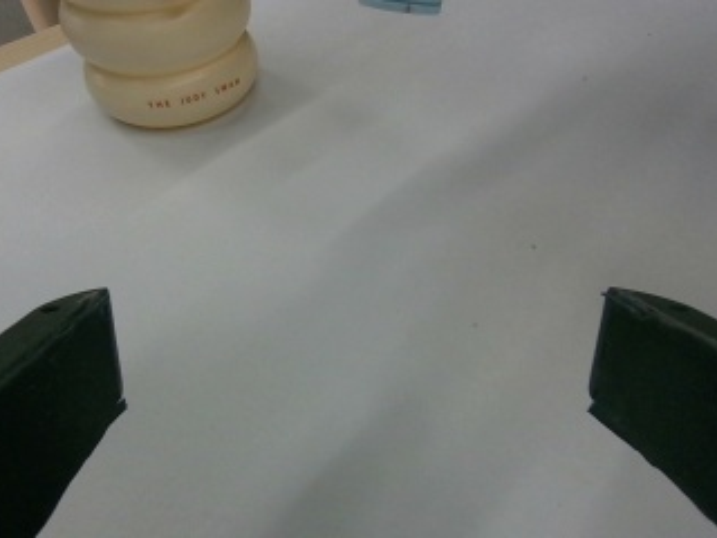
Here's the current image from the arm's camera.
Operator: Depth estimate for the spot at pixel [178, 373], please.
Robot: 17.6 centimeters.
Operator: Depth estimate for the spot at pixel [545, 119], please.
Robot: 29.4 centimeters.
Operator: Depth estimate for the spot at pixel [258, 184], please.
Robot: 24.6 centimeters.
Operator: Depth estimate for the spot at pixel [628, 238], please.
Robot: 23.3 centimeters.
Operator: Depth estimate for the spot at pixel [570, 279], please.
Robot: 21.6 centimeters.
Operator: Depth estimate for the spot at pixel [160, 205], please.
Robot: 23.3 centimeters.
